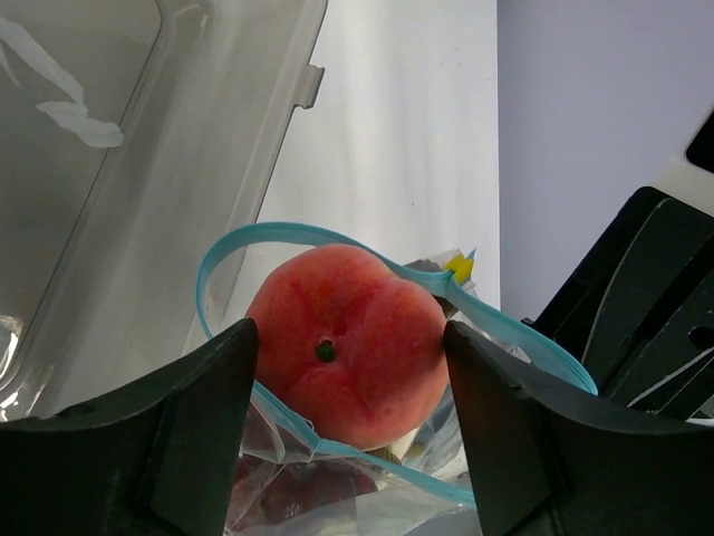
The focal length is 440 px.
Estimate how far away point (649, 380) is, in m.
0.155
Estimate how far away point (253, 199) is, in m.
0.277
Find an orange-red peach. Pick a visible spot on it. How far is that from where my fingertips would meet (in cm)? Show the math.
Where the fingertips would meet: pixel (353, 328), depth ~ 14.9 cm
Orange-red peach: pixel (351, 341), depth ~ 14.0 cm
Forward = object depth - fingertip depth = 14.0 - 14.9 = -0.9 cm
Right of the fingertips ~ 0.0 cm
Down from the fingertips ~ 0.3 cm
Straight-line distance = sqrt(forward**2 + right**2 + down**2) = sqrt((-0.9)**2 + 0.0**2 + 0.3**2) = 0.9 cm
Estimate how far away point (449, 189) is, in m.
0.671
